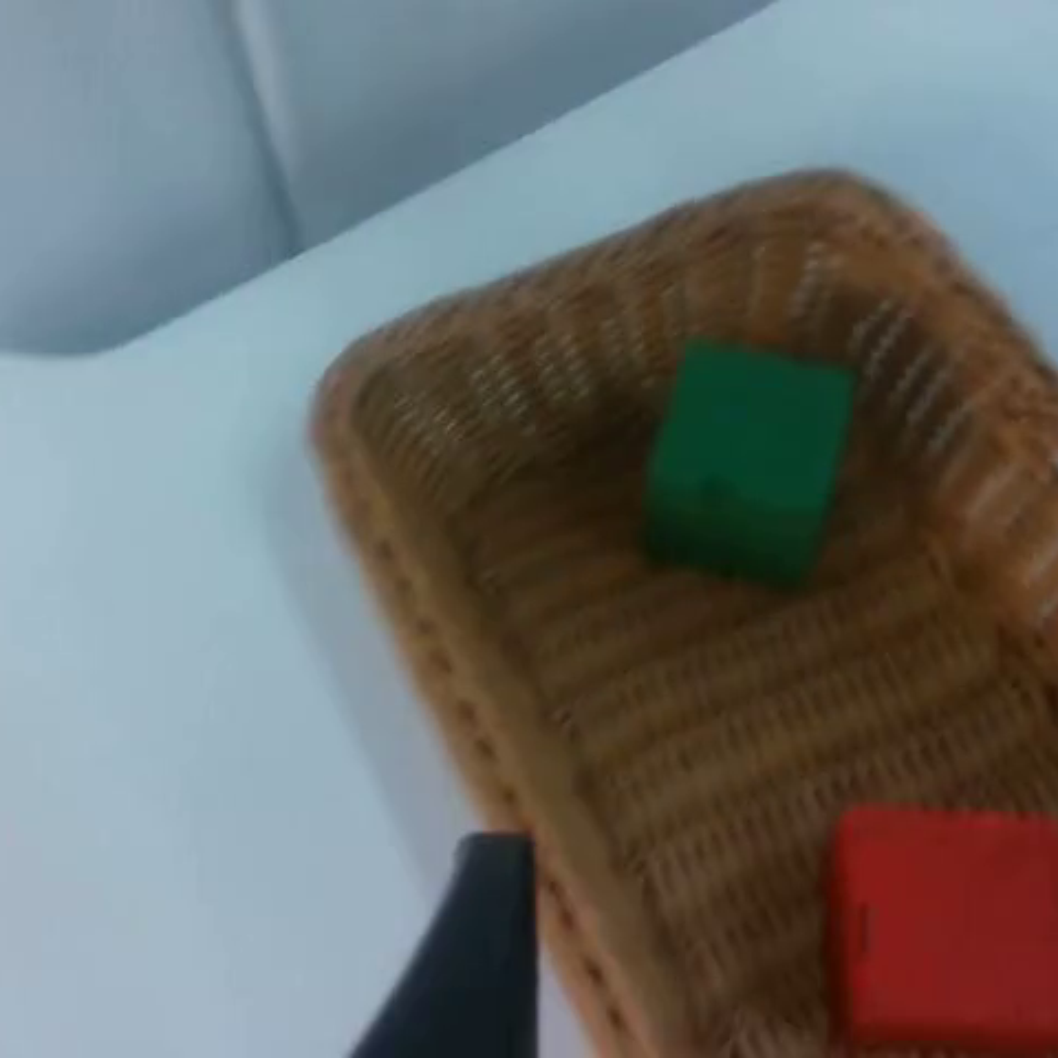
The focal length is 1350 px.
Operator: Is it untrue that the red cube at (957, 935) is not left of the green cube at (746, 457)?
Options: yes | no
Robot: no
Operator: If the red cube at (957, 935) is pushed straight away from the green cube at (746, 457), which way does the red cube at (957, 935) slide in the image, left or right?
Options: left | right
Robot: right
